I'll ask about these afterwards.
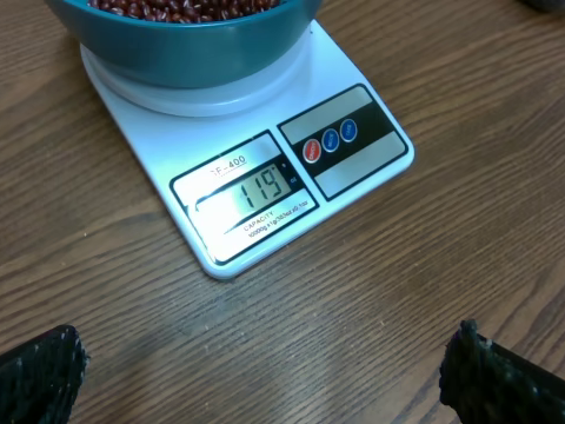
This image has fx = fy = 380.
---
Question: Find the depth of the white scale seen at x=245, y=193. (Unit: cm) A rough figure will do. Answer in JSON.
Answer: {"result_cm": 22}

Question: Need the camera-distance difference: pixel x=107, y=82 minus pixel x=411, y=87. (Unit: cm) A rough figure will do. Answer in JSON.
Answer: {"result_cm": -7}

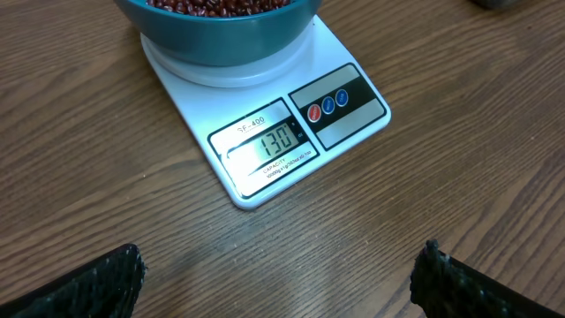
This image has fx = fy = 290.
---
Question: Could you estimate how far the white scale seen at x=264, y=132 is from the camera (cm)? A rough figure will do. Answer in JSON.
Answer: {"result_cm": 22}

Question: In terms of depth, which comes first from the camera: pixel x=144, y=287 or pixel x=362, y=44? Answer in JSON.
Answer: {"result": "pixel x=144, y=287"}

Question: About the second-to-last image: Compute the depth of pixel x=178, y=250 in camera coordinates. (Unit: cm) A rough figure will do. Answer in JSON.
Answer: {"result_cm": 22}

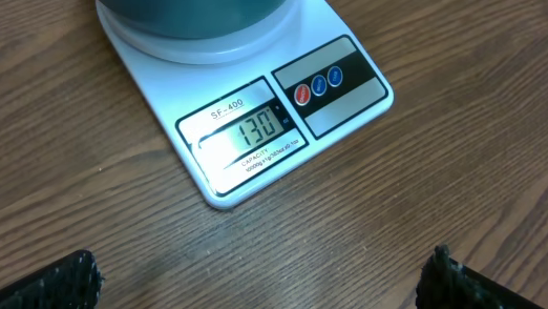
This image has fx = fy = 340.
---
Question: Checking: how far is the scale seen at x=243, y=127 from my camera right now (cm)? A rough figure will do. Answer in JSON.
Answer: {"result_cm": 22}

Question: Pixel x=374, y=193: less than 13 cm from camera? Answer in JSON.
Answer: {"result": false}

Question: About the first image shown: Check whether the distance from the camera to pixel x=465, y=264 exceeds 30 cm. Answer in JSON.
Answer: {"result": false}

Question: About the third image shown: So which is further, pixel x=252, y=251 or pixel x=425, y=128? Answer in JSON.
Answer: {"result": "pixel x=425, y=128"}

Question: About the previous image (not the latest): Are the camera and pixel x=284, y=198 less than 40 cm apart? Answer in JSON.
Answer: {"result": true}

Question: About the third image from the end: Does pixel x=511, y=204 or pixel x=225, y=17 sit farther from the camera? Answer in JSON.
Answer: {"result": "pixel x=511, y=204"}

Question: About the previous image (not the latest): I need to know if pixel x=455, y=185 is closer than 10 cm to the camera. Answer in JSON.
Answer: {"result": false}

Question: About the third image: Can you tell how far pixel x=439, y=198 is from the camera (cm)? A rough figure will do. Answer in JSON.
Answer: {"result_cm": 24}

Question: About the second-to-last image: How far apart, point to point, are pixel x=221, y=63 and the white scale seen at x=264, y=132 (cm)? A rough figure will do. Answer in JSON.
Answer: {"result_cm": 6}

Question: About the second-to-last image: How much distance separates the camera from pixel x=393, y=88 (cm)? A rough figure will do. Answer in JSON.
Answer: {"result_cm": 27}

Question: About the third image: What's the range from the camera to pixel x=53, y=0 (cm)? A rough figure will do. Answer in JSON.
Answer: {"result_cm": 26}

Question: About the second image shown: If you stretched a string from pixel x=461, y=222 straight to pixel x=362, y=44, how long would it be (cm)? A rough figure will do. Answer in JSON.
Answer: {"result_cm": 19}

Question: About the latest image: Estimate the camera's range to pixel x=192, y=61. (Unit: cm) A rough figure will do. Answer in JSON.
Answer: {"result_cm": 22}

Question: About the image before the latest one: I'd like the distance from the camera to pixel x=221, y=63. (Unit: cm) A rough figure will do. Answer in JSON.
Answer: {"result_cm": 20}

